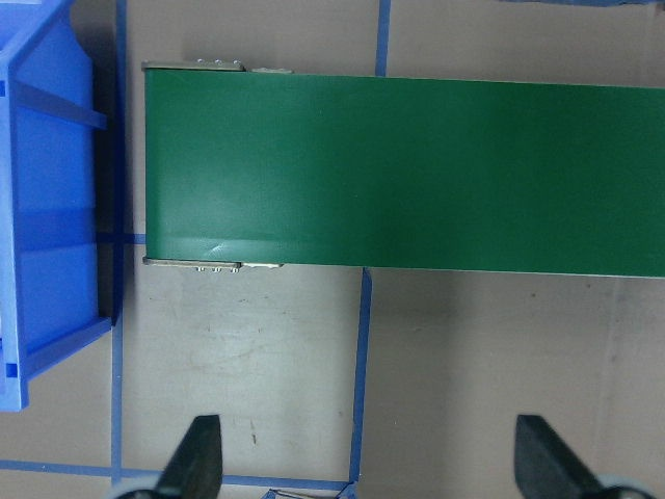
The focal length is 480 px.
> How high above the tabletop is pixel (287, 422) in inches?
Around 0.0 inches
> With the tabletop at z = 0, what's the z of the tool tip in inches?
Around 12.0 inches
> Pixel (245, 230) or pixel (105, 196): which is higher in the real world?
Pixel (245, 230)
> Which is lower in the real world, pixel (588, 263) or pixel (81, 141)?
Pixel (81, 141)
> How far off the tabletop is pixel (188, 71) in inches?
Around 2.7 inches
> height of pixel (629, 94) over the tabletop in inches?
Around 2.7 inches
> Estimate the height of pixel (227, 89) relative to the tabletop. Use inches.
Around 2.7 inches
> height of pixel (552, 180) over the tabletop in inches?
Around 2.7 inches
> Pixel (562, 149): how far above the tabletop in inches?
Around 2.7 inches
